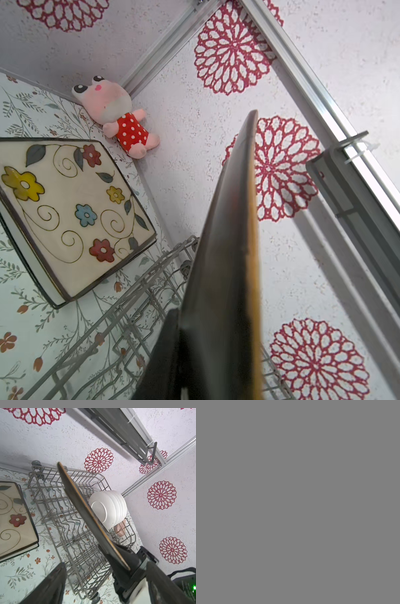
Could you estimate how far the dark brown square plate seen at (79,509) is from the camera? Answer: 17.4cm
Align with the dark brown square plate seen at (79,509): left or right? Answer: left
